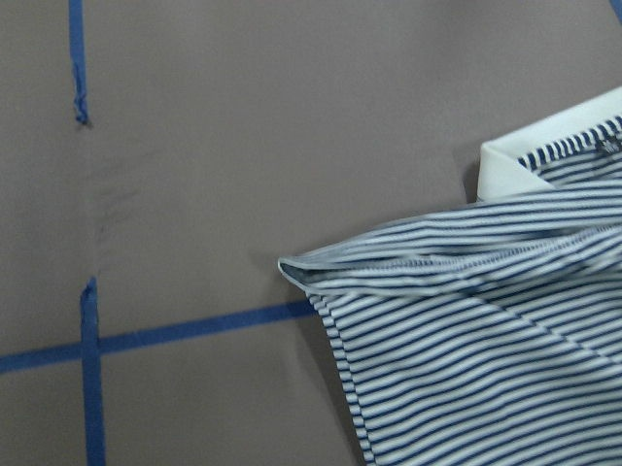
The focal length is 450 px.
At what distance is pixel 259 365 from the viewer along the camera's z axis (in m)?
0.253

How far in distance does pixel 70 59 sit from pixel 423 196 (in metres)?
0.259

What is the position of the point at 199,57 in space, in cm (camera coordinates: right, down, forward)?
(-7.8, -12.4, 31.5)

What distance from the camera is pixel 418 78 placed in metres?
0.312

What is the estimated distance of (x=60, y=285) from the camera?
0.869 feet

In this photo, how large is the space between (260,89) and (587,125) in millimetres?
219

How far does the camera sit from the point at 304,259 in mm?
266

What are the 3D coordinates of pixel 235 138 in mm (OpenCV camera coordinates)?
(-50, -64, 296)

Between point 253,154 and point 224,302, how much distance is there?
0.096m

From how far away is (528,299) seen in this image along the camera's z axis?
10.29 inches

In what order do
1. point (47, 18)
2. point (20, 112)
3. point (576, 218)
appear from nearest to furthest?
point (576, 218) → point (20, 112) → point (47, 18)

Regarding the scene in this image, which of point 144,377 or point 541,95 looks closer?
point 144,377

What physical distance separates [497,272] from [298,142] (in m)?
0.145

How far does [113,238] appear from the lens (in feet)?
0.900

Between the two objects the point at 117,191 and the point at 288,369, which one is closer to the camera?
the point at 288,369

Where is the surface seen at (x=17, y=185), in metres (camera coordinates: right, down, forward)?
(-0.185, -0.031, 0.284)

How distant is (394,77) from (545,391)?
21.7 centimetres

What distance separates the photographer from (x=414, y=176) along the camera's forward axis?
289 mm

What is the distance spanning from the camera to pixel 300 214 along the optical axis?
0.280 meters

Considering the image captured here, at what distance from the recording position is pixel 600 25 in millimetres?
329

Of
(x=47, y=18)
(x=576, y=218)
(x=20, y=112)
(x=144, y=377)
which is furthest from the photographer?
(x=47, y=18)

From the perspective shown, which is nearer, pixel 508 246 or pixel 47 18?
pixel 508 246

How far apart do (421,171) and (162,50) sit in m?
0.197
